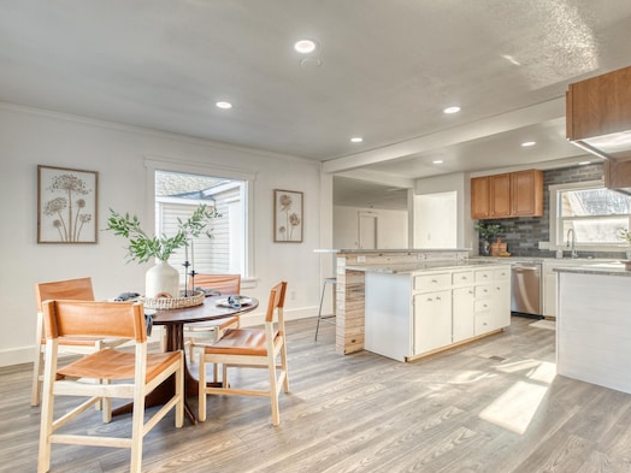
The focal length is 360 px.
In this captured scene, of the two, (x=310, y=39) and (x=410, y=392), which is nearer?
(x=310, y=39)

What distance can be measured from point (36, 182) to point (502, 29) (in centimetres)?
397

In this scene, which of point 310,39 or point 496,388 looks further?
point 496,388

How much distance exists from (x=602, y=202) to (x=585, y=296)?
3191 millimetres

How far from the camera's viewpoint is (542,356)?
11.9ft

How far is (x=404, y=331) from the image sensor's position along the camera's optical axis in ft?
11.1

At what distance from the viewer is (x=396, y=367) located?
325cm

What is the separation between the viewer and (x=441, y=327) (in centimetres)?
362

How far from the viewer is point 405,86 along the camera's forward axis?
2914 millimetres

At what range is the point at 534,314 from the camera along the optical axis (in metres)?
5.46

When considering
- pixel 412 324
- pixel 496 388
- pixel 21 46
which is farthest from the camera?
pixel 412 324

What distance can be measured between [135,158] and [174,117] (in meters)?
0.73

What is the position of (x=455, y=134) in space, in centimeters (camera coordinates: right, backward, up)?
(149, -389, 109)

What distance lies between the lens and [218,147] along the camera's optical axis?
14.7 ft

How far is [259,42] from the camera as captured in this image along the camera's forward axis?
7.26ft

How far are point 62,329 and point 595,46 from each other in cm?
347

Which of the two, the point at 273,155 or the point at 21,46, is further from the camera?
the point at 273,155

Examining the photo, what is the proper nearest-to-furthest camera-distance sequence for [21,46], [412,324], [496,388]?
[21,46] → [496,388] → [412,324]

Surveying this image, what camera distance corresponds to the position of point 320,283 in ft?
18.2

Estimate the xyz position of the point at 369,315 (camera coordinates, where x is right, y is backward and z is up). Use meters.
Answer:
(0.54, -3.70, -0.81)

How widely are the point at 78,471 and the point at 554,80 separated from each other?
12.9 ft

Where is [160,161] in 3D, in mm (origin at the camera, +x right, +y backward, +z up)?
(-1788, -4022, 861)

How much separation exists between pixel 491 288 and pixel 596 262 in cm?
163
